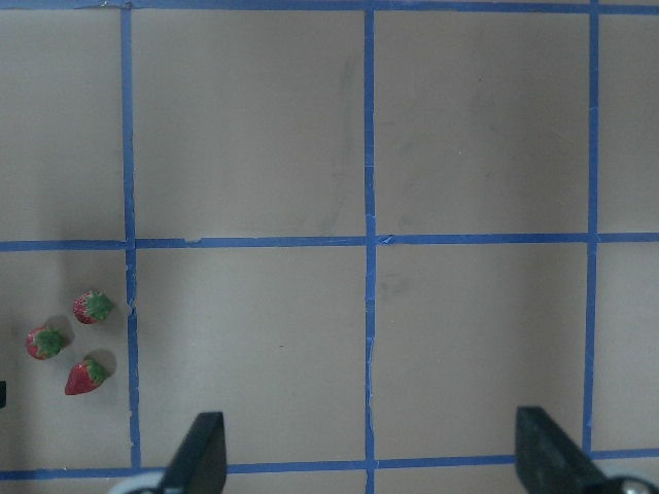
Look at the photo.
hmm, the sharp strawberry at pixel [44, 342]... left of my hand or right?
Left.
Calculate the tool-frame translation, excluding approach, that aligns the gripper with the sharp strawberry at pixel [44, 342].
Left 290 mm, down 63 mm.
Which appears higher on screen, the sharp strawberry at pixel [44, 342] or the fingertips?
The sharp strawberry at pixel [44, 342].
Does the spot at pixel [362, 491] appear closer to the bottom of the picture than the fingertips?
Yes.
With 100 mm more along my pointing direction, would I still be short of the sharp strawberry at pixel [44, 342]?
Yes.
